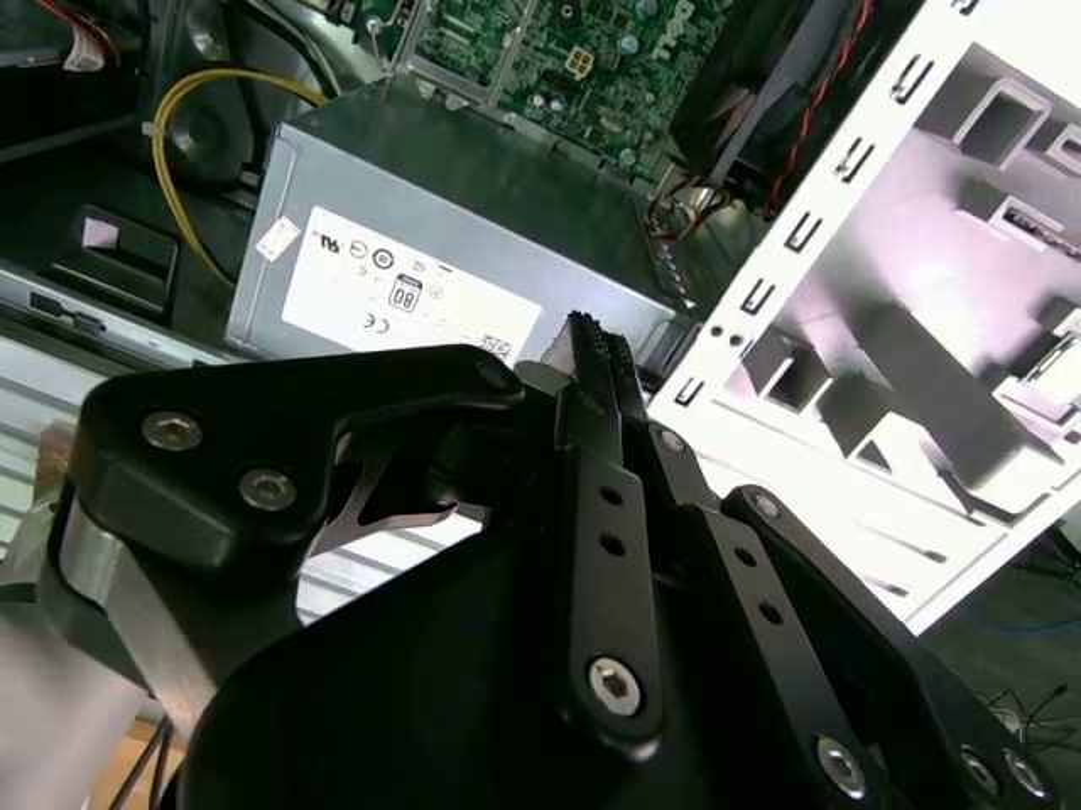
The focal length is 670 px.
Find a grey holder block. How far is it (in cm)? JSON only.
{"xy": [985, 113], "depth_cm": 30.4}
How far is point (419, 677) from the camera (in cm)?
6.4
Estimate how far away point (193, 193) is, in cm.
35.3
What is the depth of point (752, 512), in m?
0.114
